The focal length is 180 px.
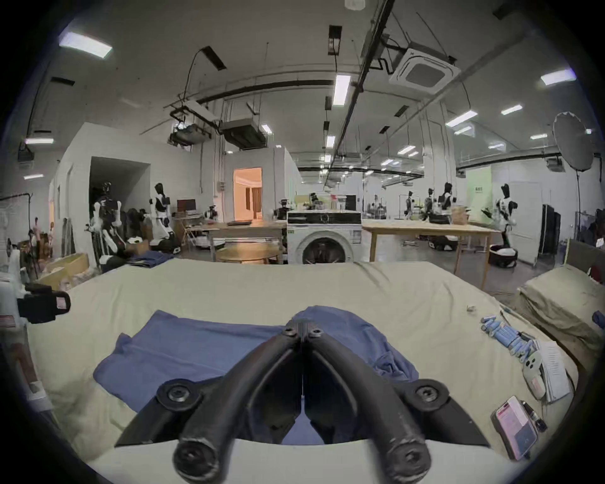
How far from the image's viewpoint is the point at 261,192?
6.241m

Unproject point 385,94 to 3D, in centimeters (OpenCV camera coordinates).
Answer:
(308.6, -547.2, 464.8)

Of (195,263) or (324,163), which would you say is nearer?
(195,263)

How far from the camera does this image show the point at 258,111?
6.187 metres

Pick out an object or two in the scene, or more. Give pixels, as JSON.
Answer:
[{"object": "pillow", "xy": [562, 304]}, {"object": "phone", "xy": [515, 426]}]

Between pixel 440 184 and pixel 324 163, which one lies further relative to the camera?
pixel 324 163

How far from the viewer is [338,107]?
6159 millimetres

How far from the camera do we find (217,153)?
5501 millimetres

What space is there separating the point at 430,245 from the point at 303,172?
6.776 metres

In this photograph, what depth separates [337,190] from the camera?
25.768ft

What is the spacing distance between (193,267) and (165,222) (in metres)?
3.227

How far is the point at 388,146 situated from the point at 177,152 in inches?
353.38

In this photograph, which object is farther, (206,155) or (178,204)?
(206,155)

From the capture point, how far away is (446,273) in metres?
0.732

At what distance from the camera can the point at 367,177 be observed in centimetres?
760.1

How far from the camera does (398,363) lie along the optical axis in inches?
10.54

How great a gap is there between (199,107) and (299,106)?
4.638m

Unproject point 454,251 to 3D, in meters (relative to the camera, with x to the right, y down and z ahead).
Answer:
(3.483, 0.211, 3.123)
